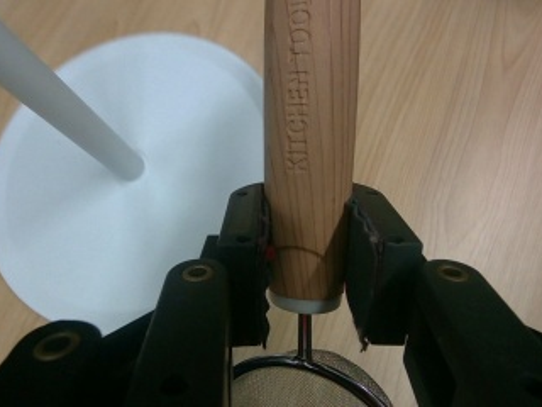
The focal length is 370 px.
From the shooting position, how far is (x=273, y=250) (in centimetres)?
9.9

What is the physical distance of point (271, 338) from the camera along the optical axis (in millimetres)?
212

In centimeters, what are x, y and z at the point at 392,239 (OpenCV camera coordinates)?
(2.6, 0.8, 7.8)

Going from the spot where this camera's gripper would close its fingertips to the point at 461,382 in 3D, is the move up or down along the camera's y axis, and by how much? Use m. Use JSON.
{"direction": "down", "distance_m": 0.024}

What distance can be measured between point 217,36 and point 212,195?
0.129 meters

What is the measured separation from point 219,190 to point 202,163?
22 millimetres

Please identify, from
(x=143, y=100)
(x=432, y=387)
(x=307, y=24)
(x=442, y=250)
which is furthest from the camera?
(x=143, y=100)

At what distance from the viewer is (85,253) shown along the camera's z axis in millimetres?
231

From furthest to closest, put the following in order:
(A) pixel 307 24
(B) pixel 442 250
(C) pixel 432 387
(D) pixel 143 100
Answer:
(D) pixel 143 100 > (B) pixel 442 250 > (A) pixel 307 24 > (C) pixel 432 387

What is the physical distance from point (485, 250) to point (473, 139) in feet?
0.228

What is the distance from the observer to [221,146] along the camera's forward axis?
23.9cm

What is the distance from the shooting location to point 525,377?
4.9cm

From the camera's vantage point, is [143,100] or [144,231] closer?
[144,231]

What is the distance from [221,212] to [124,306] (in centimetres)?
8.0

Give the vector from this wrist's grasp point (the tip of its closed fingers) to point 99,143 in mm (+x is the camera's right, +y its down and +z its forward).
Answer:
(-102, -35, 86)

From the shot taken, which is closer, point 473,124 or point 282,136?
point 282,136

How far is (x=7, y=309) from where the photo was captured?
0.236 meters

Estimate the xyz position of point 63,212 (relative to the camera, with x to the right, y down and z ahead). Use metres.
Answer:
(-0.136, 0.006, 0.240)

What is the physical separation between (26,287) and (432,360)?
0.804 ft

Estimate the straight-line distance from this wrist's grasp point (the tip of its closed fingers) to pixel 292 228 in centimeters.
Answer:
1.6

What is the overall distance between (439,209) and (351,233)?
149 millimetres

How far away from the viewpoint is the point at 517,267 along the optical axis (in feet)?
0.676

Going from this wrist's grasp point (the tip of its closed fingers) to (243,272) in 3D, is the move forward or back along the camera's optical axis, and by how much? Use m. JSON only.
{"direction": "back", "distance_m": 0.034}

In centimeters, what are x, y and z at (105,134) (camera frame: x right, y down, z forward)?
(-8.9, -3.7, 19.8)

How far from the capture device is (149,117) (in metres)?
0.251

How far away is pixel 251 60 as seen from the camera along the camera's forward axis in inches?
10.46

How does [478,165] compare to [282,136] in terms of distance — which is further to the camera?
[478,165]
